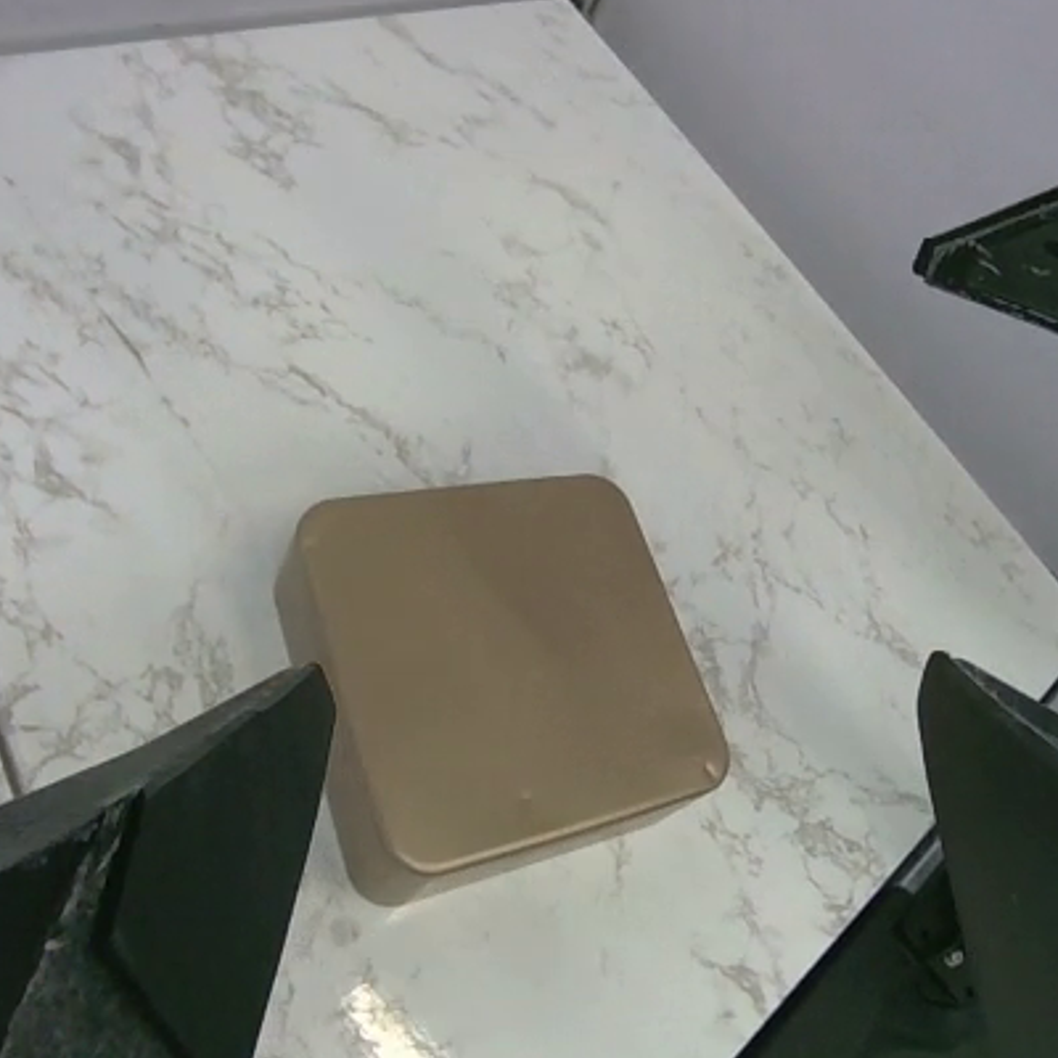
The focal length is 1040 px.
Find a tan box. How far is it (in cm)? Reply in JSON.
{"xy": [490, 628], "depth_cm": 49.3}
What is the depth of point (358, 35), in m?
0.757
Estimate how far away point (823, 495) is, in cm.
74.3
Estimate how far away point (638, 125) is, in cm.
85.9
